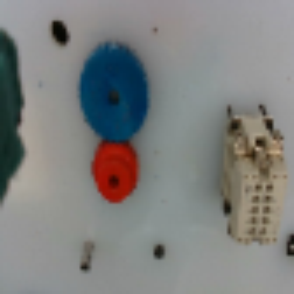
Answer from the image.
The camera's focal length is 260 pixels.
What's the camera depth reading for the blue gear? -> 275 millimeters.
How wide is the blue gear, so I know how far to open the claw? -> 70 millimeters.
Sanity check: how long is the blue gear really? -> 104 millimeters.
